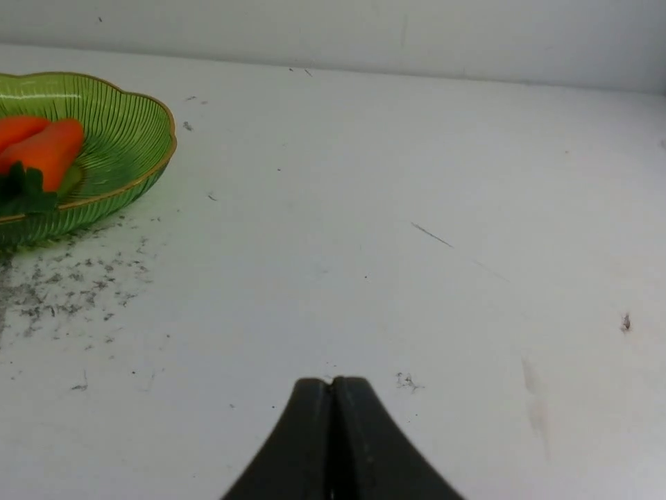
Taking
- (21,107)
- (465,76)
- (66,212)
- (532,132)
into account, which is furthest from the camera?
(465,76)

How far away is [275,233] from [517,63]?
18.35 inches

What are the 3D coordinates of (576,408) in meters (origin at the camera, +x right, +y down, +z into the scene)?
(0.124, 0.081, 0.326)

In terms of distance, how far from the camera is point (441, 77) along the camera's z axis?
759 millimetres

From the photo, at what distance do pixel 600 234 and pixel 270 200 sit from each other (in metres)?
0.249

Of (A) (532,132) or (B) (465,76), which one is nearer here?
(A) (532,132)

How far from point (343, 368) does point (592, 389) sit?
0.436 ft

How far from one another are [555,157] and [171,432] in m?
0.448

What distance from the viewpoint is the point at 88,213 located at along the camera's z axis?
385mm

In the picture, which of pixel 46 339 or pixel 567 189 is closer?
pixel 46 339

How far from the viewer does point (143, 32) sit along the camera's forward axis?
2.355ft

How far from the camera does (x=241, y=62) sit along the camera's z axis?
73.7 centimetres

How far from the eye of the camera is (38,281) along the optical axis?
1.208ft

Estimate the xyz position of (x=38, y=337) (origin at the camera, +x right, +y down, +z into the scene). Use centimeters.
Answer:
(-15.6, 4.6, 32.9)

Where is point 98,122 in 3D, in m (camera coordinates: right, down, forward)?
(-0.191, -0.103, 0.509)

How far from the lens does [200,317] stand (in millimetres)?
355

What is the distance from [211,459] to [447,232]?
0.253 metres

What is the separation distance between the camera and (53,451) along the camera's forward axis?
0.890 feet

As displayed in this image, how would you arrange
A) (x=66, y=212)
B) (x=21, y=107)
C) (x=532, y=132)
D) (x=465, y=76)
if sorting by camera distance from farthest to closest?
(x=465, y=76), (x=532, y=132), (x=21, y=107), (x=66, y=212)

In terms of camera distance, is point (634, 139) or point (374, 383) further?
point (634, 139)

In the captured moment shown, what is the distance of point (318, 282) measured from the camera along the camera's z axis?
0.395 m

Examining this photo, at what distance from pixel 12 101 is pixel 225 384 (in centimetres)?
34.2

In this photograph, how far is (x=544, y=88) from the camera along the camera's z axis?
2.489 ft
